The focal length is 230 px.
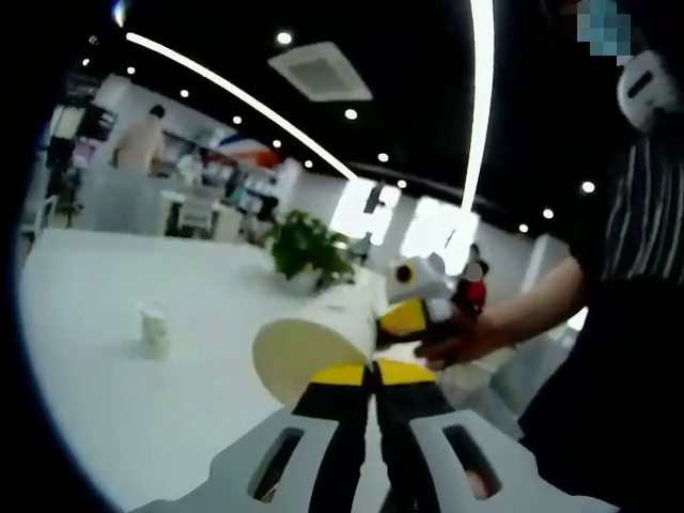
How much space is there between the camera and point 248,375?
336 mm

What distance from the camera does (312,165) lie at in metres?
6.22

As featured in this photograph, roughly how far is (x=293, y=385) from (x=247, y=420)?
0.26m

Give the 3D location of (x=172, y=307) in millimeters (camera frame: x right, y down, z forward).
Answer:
(-460, 104, 387)

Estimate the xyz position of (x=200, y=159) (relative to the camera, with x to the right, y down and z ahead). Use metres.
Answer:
(-3.500, -2.187, 3.489)

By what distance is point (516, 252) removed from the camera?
4.67 meters

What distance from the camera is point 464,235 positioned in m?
5.07

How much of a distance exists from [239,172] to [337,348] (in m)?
4.09

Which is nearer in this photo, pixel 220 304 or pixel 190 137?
pixel 220 304

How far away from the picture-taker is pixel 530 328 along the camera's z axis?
0.891 feet

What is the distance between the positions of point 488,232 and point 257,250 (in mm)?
5186

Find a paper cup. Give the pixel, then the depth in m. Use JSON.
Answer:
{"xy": [305, 358], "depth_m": 0.101}

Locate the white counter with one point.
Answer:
[129,405]

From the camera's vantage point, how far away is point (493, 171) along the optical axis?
323.9 cm

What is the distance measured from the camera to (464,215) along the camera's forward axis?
5.11m

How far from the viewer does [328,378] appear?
0.291ft

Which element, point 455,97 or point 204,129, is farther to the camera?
point 204,129

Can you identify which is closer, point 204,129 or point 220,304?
point 220,304

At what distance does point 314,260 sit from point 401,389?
776 mm
